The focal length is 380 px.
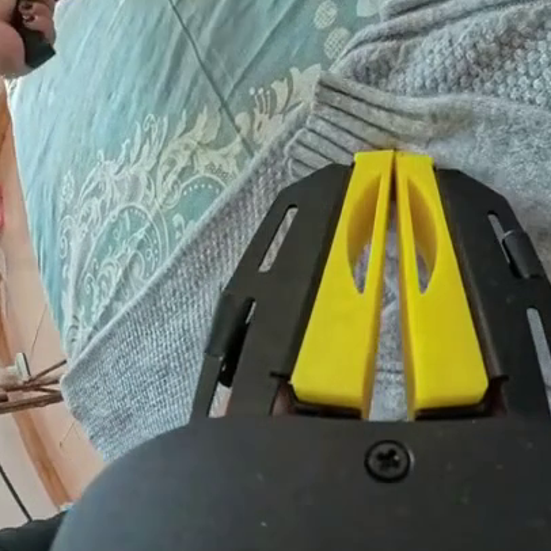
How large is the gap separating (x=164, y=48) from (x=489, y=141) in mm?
422

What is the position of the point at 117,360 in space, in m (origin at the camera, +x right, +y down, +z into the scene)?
(-0.204, 0.114, 0.491)

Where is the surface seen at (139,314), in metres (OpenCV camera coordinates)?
(-0.158, 0.049, 0.450)

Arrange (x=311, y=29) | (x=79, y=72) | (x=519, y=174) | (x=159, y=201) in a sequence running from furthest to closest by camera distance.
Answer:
(x=79, y=72)
(x=159, y=201)
(x=311, y=29)
(x=519, y=174)

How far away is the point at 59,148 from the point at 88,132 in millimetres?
130

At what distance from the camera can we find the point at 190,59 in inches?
15.80

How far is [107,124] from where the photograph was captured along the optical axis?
0.528 m

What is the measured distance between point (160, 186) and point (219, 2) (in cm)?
22.1

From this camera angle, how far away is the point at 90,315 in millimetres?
558

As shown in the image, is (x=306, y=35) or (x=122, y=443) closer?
(x=306, y=35)

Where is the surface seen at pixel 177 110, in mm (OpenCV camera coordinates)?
(-120, -178, 413)

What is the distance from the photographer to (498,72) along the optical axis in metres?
0.190

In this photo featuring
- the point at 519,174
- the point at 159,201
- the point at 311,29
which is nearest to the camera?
the point at 519,174

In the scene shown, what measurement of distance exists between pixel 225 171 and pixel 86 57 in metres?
0.480

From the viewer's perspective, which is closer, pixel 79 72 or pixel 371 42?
pixel 371 42

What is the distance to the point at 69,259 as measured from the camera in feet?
1.992

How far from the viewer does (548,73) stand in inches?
6.67

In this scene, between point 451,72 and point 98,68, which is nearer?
point 451,72

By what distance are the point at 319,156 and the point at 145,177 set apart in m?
0.263

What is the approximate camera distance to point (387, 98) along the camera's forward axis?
23.9 cm

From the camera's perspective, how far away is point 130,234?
0.476 meters

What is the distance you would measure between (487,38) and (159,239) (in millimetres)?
377

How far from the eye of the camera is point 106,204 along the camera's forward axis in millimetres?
522
